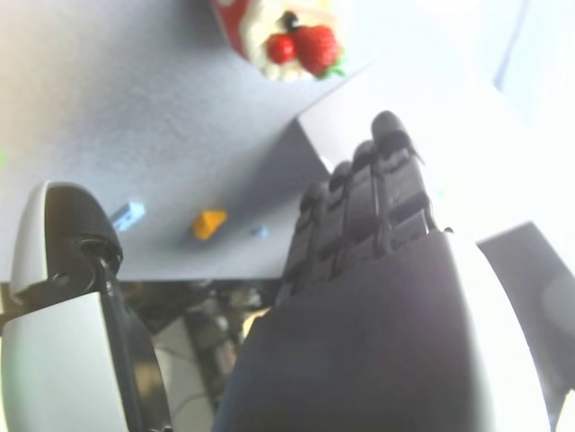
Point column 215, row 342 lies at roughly 2386 millimeters from the camera.
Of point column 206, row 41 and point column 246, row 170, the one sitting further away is point column 246, row 170.
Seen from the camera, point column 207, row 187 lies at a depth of 317 millimeters.
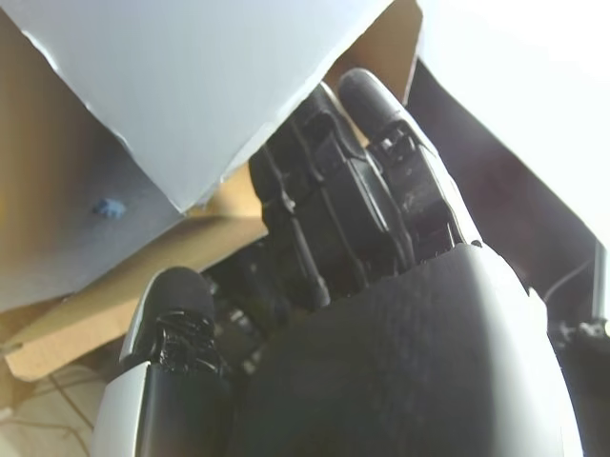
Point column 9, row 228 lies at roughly 276 millimeters from the camera.
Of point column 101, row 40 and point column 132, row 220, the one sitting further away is point column 132, row 220.
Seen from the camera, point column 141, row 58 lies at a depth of 125 millimeters.
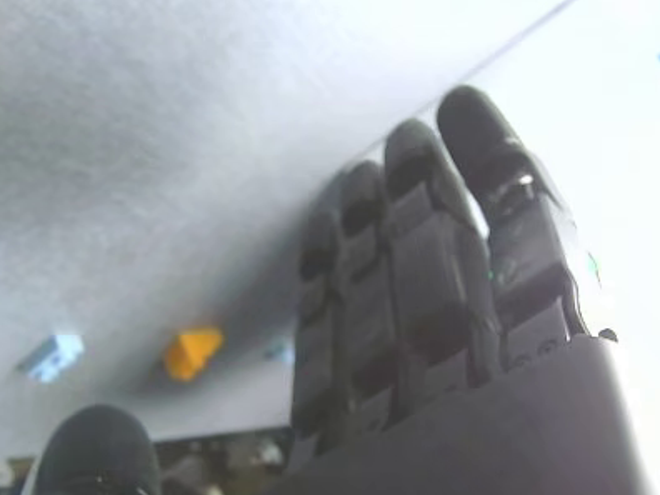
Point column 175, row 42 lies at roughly 189 millimeters from the camera.
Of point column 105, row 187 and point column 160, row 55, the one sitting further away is point column 105, row 187.
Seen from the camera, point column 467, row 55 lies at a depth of 270 millimeters.
